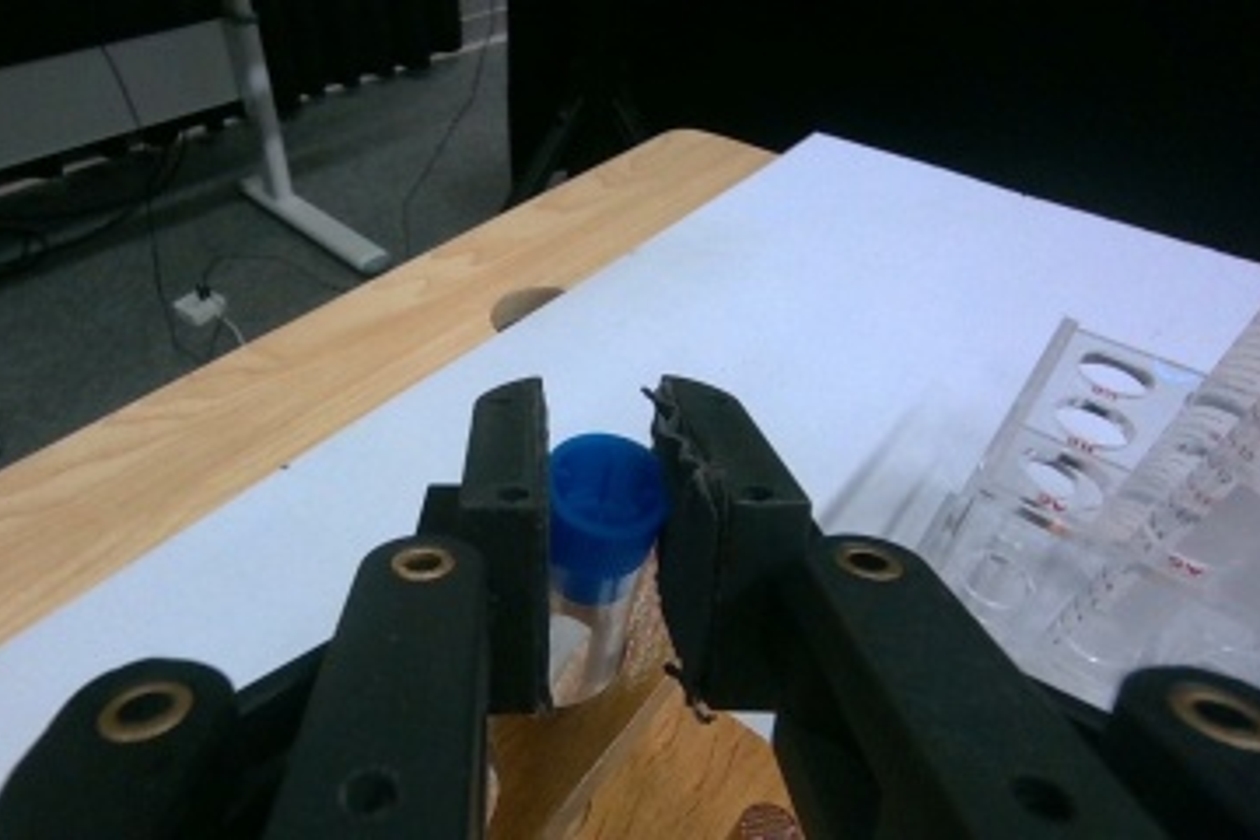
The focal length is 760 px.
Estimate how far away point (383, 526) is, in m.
0.244
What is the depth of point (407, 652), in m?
0.058
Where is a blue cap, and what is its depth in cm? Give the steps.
Position in the image: (607, 498)
Endpoints: (609, 435), (609, 600)
Apparent span = 600 − 435 = 165 px
True span ≈ 2.0 cm
Distance = focal length × true span / apparent span = 760 × 2.0 / 165 = 9.2 cm
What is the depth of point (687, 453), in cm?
8.2
